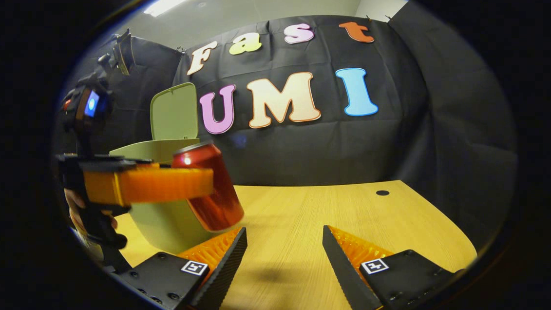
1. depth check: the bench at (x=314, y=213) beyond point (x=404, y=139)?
no
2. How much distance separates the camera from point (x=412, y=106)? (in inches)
The camera is 20.9in from point (x=412, y=106).
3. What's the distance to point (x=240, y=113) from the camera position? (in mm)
877mm, roughly.
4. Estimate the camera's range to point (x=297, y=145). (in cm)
Roughly 78.6cm.
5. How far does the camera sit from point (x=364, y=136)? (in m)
It's about 0.656m away.
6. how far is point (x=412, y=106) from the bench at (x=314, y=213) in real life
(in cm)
Roughly 79.9cm in a straight line.
